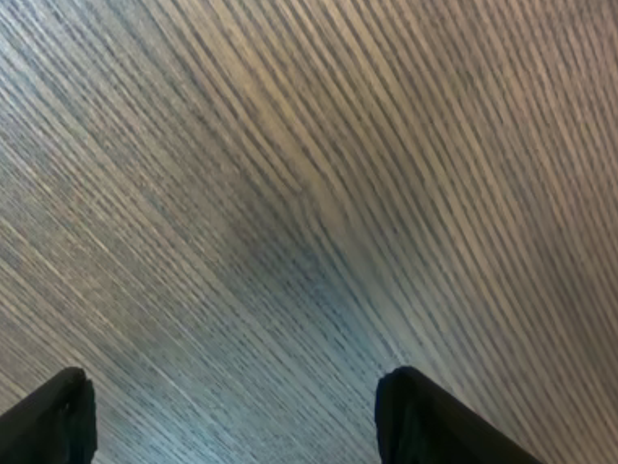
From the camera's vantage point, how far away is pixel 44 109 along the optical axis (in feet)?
0.37

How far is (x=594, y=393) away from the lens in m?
0.18

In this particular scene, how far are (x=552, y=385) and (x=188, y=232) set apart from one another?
0.12 metres

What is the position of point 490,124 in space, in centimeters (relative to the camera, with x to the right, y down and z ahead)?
(4.3, -2.6, 13.3)

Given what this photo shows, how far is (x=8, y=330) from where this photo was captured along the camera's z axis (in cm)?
13.5

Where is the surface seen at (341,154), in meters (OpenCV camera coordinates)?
(0.007, -0.019, 0.130)

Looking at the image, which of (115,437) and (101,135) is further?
(115,437)

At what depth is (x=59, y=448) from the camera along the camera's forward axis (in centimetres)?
7.6

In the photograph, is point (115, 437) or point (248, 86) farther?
point (115, 437)

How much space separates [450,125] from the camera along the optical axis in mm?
131

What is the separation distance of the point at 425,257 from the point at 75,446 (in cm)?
9.7

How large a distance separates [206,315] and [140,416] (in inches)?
1.59

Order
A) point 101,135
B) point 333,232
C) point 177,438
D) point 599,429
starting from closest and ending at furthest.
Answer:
point 101,135 → point 333,232 → point 177,438 → point 599,429

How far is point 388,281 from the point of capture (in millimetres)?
147

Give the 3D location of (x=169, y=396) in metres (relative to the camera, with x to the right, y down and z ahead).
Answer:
(-0.041, 0.048, 0.152)

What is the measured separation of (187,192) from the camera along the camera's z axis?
0.13 metres

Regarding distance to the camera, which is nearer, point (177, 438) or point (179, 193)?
point (179, 193)

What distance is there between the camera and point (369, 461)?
17.4 centimetres

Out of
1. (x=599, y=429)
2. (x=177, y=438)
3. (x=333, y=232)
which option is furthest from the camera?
(x=599, y=429)

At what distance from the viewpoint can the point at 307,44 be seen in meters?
0.12

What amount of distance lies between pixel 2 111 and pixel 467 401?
6.03 inches

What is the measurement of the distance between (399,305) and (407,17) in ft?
0.25

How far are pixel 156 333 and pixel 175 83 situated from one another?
0.07 meters
